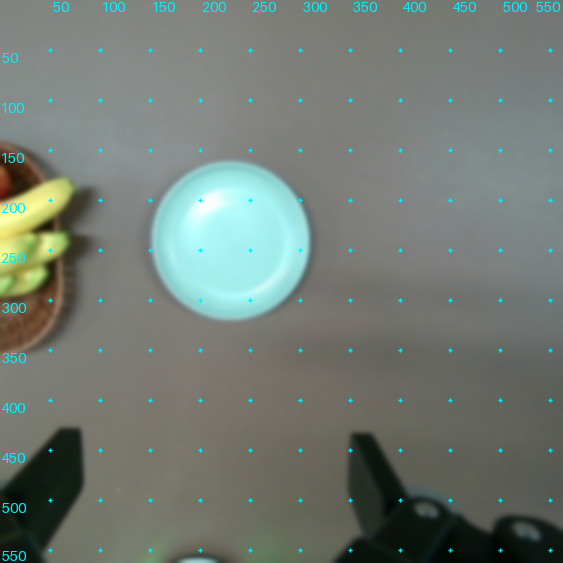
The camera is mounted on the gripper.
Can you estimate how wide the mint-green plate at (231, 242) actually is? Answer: 20.0cm
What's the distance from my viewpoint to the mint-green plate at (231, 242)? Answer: 59.6cm
